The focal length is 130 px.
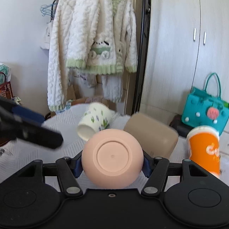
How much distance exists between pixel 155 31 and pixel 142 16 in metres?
0.237

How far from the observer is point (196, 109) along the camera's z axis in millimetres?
633

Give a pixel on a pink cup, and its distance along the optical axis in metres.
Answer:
[112, 158], 0.101 metres

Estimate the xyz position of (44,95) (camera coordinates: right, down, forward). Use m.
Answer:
(-0.773, -0.221, 1.308)

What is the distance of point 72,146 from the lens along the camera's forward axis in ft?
0.896

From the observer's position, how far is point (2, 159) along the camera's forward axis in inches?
7.70

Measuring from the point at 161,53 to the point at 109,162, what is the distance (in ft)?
2.886

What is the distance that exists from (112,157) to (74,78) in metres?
1.496

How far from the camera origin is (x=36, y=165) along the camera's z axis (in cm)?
7.3

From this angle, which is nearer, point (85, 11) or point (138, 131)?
point (138, 131)

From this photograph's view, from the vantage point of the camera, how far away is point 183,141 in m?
0.318

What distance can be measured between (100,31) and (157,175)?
71.4 centimetres

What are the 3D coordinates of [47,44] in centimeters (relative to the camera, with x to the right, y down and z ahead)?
(-63.6, -68.2, 101.3)

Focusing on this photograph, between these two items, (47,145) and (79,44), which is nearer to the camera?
(47,145)

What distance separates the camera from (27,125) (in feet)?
0.285

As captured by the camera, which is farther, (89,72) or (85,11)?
(89,72)

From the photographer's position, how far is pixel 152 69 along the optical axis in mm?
859

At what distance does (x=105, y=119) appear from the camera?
1.009 ft
